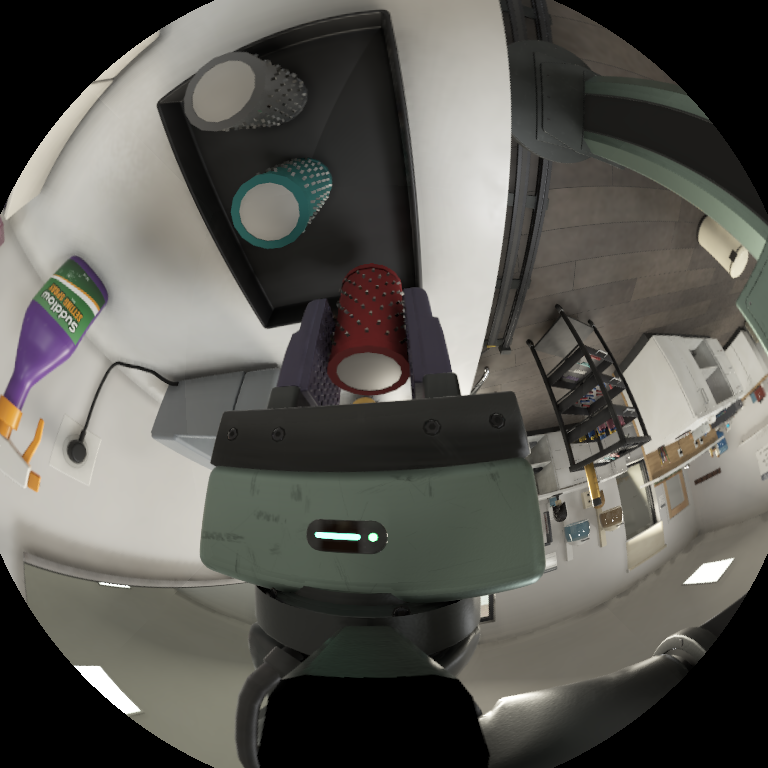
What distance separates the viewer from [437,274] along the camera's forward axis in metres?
0.18

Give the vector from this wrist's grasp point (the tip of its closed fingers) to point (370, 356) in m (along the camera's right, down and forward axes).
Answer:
(0.002, 0.021, -0.028)

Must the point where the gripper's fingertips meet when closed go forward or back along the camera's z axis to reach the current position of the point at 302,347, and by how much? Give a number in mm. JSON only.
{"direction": "back", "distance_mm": 32}

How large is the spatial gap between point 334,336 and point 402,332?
0.099 feet

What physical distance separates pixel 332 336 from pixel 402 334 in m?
0.03

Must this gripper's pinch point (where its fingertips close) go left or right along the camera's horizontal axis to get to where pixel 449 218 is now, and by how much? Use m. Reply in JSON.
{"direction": "right", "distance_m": 0.051}

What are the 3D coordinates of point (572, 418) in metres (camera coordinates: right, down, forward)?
(2.380, 0.436, 2.558)

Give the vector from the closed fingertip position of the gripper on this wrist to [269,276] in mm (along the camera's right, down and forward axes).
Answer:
(-83, -52, 45)

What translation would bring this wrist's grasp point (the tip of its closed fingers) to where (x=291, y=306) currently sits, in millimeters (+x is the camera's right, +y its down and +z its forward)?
(-72, -34, 72)

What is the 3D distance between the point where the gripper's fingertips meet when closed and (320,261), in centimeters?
8.0

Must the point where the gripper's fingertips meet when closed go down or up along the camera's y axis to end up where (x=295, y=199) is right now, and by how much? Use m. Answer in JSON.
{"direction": "up", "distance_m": 0.042}

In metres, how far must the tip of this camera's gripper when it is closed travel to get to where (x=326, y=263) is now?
0.08

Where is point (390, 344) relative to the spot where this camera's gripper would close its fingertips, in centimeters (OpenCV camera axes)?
(0.9, 1.7, -3.1)

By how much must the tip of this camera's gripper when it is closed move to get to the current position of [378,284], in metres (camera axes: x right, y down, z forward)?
(0.004, -0.017, -0.009)

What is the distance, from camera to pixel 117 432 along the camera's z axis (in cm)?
24.5

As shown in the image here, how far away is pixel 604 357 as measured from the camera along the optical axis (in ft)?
3.40

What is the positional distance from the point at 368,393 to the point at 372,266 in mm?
68

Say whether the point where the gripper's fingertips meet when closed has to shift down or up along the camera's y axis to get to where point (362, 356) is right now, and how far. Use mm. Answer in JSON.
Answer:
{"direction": "down", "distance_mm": 21}

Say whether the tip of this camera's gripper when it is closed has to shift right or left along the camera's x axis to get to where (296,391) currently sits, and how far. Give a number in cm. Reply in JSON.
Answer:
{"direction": "left", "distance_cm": 2.3}

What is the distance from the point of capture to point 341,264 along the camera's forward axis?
17.0 centimetres
